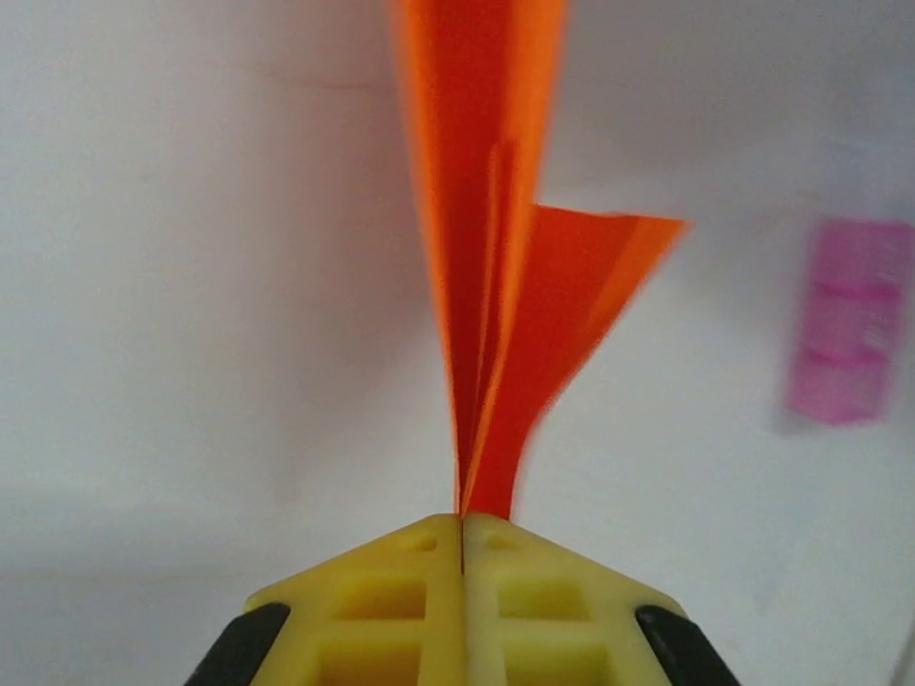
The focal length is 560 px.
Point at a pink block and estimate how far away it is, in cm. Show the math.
Pixel: (855, 322)
Edge pixels: (832, 423), (869, 220)
Apparent size = √((869 − 832)² + (423 − 220)²) = 206 px
Physical size ≈ 8.4 cm
Depth = focal length × physical size ÷ apparent size = 560 × 8.4 ÷ 206 = 22.8 cm
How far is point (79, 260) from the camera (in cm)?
12.2
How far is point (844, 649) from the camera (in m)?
0.33
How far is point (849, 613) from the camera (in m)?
0.32
